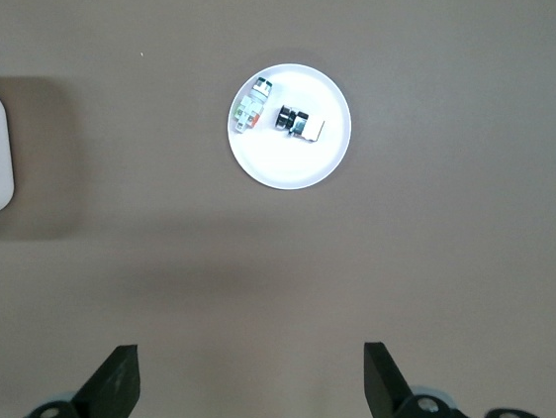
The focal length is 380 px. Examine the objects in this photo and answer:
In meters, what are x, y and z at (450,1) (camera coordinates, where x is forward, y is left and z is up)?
(0.561, -0.254, 0.305)

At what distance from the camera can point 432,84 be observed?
57.7 centimetres

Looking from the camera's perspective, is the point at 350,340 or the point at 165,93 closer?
the point at 165,93

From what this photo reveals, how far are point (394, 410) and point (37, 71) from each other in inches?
26.92

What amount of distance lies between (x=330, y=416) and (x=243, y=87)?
0.56 metres

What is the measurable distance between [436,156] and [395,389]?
1.765ft

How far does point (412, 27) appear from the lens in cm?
56.7

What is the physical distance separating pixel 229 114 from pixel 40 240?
37.4 cm

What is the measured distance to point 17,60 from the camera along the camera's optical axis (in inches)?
23.09

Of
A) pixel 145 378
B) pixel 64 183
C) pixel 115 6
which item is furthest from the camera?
pixel 145 378

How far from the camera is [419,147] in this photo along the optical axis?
1.934 feet

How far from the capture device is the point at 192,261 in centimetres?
62.2

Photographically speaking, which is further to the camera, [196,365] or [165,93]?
[196,365]

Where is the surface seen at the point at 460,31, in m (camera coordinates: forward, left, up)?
(0.566, -0.271, 0.264)

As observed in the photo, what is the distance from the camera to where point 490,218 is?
0.60 metres

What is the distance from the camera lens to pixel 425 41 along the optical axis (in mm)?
569

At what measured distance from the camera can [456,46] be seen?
0.57 metres

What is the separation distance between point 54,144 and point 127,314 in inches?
11.78

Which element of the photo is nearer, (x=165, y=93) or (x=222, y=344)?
(x=165, y=93)

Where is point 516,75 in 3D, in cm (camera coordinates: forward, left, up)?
(57.2, -35.9, 20.0)

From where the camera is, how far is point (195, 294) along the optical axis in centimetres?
62.9

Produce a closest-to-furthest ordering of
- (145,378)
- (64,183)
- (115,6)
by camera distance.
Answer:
1. (115,6)
2. (64,183)
3. (145,378)

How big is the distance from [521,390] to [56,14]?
0.96 metres
